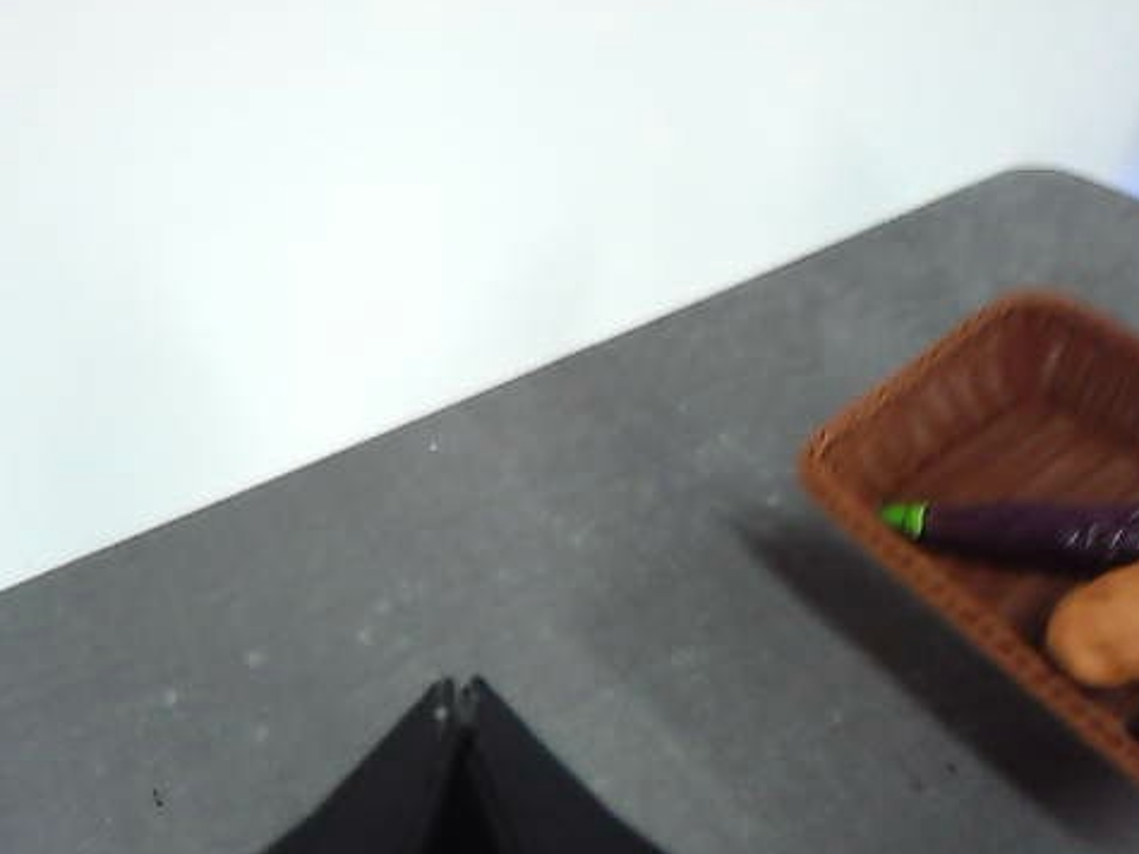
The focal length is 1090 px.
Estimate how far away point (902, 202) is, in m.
1.12
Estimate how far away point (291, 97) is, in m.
0.77
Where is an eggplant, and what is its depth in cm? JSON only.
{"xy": [1008, 528], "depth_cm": 62.0}
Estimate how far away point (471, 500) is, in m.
0.90
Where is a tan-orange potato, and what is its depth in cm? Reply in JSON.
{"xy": [1130, 624], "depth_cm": 53.9}
